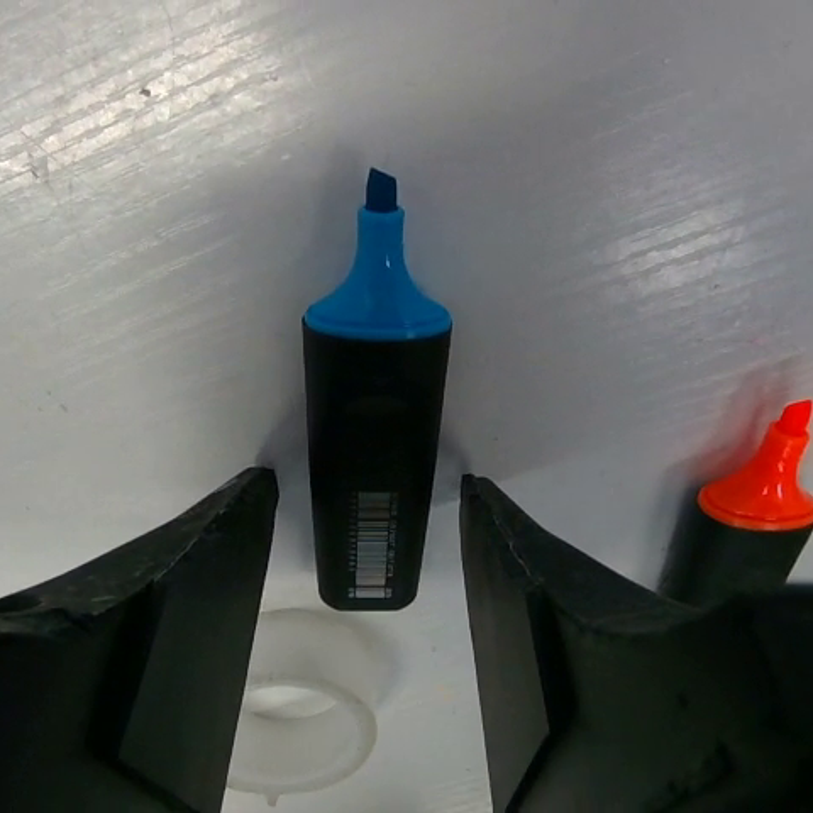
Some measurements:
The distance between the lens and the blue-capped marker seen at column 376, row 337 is 5 inches.
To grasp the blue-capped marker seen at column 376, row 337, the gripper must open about 1 inch.
